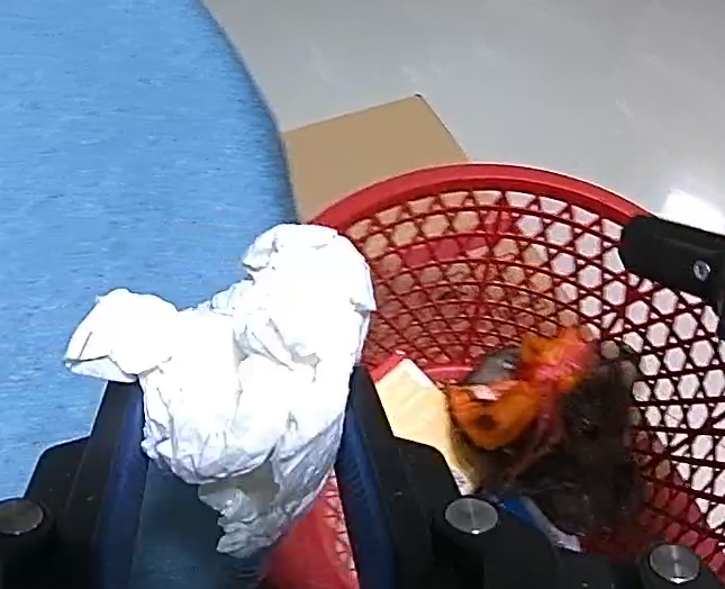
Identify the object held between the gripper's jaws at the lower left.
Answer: It is a crumpled white wad that looks like tissue or paper.
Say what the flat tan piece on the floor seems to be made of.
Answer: Probably cardboard
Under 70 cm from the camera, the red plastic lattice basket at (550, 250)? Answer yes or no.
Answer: yes
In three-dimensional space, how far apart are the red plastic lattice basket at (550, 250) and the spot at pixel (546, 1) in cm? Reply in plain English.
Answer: Roughly 134.1 cm.
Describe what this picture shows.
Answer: A black gripper holds a crumpled white wad beside a blue surface, with a red lattice basket containing dark, orange and pale yellow items on the right and a tan flat piece on the pale floor behind it.
